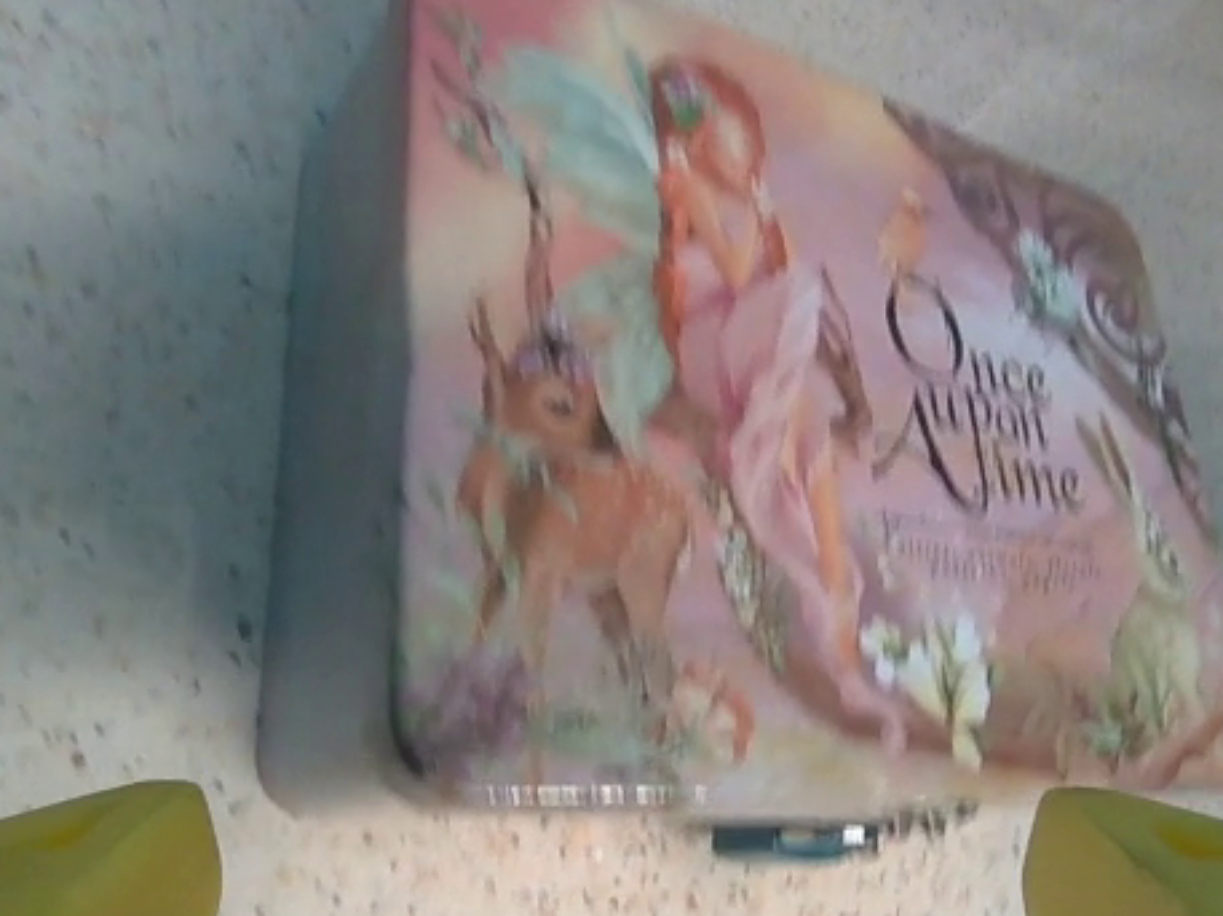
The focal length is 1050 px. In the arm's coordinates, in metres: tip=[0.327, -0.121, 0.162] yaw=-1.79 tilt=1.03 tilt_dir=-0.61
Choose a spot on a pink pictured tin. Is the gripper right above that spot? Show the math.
Pink pictured tin: at (739, 403)
Where the gripper would land: (222, 893)
Error right in the picture ≈ 0.067 m
Error up in the picture ≈ 0.092 m
Picture right, in the arm's axes = (cos(yaw), sin(yaw)) = (cos(-1.79), sin(-1.79)) = (-0.217, -0.976)
Picture up, in the arm's axes = (-sin(yaw), cos(yaw)) = (0.976, -0.217)
Move = error right × picture right + error up × picture up = 0.067 × (-0.217, -0.976) + 0.092 × (0.976, -0.217) = (0.075, -0.085) m
Goal = tip + move = (0.327, -0.121) + (0.075, -0.085) = (0.402, -0.206) m
Length of the move = √(0.075² + (-0.085)²) = 0.113 m
Lined up (within 0.02 m)? 0.113 ≥ 0.02, so no
